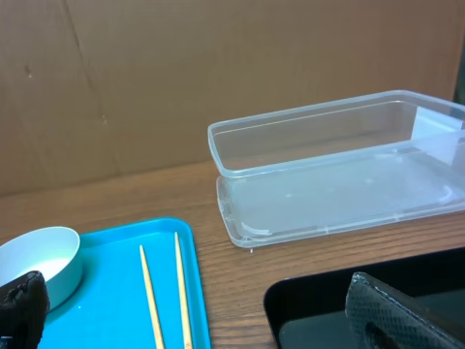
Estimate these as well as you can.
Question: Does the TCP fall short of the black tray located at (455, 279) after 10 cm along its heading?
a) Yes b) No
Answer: a) Yes

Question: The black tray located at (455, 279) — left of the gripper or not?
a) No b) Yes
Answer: a) No

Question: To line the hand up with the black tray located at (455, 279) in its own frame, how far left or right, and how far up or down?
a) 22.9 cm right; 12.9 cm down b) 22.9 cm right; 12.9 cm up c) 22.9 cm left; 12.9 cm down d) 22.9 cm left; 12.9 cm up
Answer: a) 22.9 cm right; 12.9 cm down

